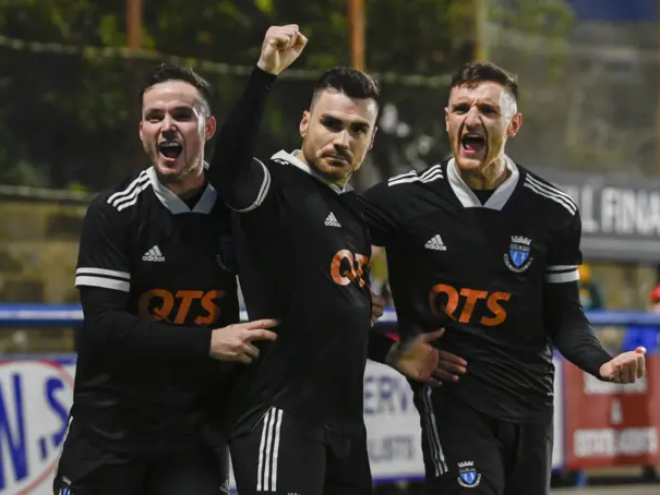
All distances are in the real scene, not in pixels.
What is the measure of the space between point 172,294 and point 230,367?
0.35 m

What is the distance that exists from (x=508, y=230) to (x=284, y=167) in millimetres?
1325

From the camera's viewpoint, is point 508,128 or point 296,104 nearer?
point 508,128

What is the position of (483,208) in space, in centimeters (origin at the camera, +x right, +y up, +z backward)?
(62, 16, -1198)

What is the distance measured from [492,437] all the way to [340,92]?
63.5 inches

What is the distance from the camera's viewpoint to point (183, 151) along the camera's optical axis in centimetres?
1102

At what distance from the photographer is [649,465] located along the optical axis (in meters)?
23.7

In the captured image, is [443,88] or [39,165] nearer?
[39,165]

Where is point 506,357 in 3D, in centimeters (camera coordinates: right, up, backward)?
(71, -44, -1185)

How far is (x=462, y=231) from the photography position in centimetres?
1189

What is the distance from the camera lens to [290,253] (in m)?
10.7

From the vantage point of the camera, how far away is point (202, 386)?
11063mm

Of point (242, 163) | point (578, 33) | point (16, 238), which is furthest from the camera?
point (578, 33)

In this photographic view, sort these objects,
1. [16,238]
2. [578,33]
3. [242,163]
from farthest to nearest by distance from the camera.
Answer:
1. [578,33]
2. [16,238]
3. [242,163]

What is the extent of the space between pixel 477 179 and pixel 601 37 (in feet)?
75.6

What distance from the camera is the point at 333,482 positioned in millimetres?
10844

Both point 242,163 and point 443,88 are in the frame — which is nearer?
point 242,163

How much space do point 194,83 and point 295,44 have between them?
1064mm

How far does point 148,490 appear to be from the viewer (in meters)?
11.2

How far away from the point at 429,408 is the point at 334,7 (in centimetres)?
1559

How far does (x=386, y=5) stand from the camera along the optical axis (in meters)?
28.2

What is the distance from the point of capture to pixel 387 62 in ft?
91.5

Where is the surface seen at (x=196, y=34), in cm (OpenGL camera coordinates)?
(-114, 183, -2533)
